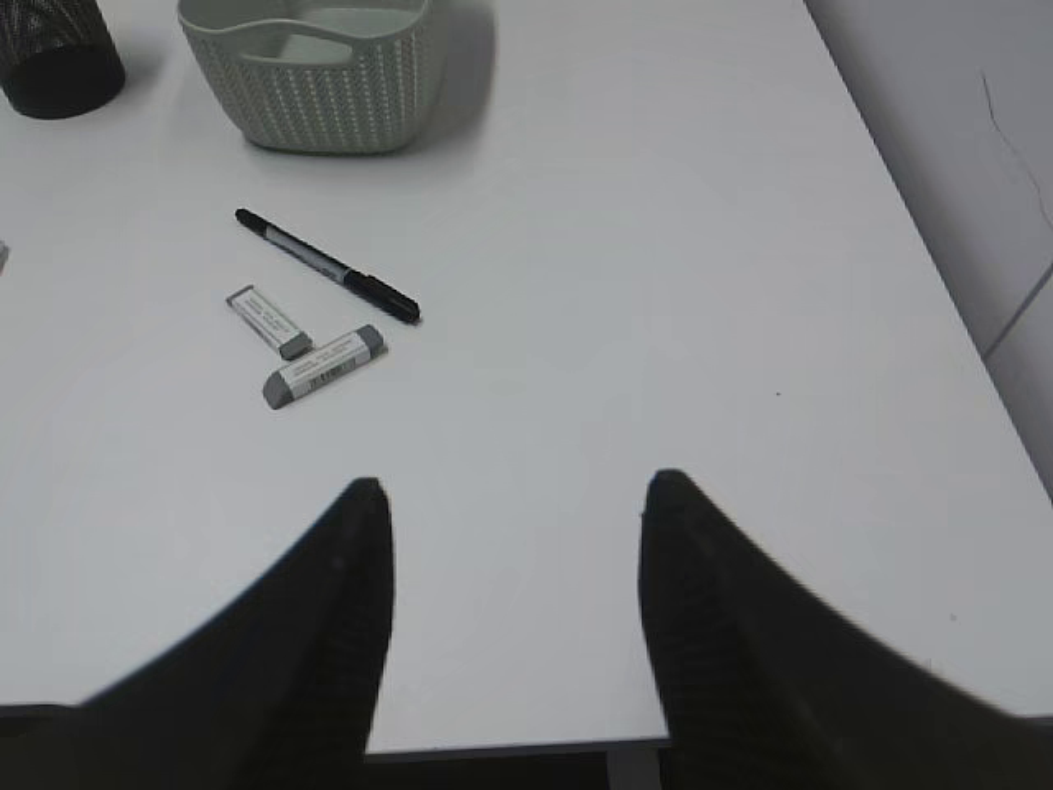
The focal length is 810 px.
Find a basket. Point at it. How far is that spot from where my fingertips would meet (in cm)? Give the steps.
Where the fingertips would meet: pixel (522, 534), depth: about 12.1 cm
Basket: pixel (310, 73), depth: about 46.5 cm
Forward = object depth - fingertip depth = 46.5 - 12.1 = 34.4 cm
Right of the fingertips: about -12.4 cm
Down from the fingertips: about -19.2 cm
Total distance = sqrt(forward^2 + right^2 + down^2) = sqrt(34.4^2 + (-12.4)^2 + (-19.2)^2) = 41.3 cm
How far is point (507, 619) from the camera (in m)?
0.342
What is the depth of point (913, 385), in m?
0.418
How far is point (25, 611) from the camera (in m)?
0.343
